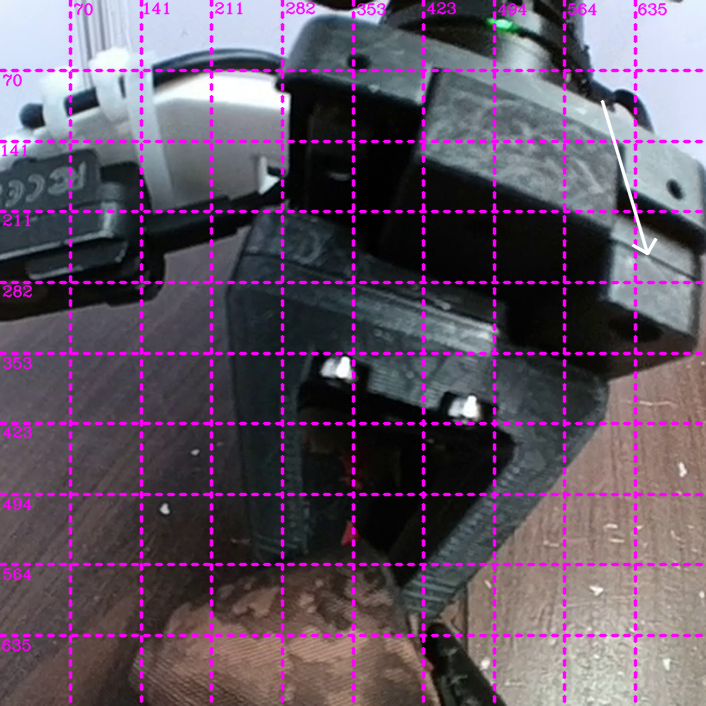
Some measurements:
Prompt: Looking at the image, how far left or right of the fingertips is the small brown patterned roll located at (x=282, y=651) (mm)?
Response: 5 millimetres to the left.

